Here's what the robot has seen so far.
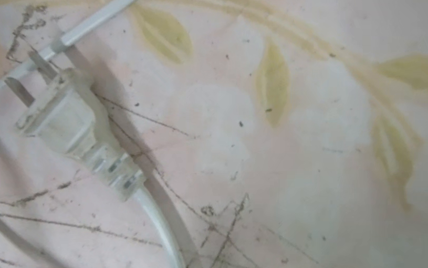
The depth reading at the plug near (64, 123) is 12.5 centimetres.
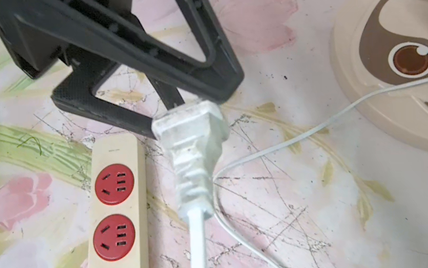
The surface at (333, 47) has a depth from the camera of 38.5 centimetres.
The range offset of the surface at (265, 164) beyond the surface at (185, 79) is 22.2 centimetres.
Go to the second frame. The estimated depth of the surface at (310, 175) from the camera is 34.5 centimetres.
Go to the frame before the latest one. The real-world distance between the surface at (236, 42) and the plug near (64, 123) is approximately 6.7 centimetres.
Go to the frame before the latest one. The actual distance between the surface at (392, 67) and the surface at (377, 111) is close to 1.4 centimetres.
